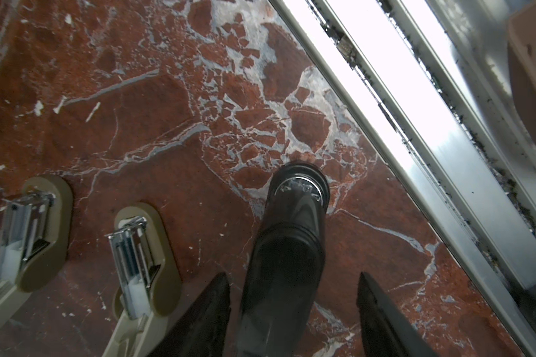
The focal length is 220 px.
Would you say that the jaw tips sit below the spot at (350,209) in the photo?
yes
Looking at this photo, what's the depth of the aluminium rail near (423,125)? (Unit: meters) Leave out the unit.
0.129
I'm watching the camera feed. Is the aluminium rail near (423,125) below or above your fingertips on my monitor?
above
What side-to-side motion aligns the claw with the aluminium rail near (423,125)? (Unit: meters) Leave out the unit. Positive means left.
-0.077
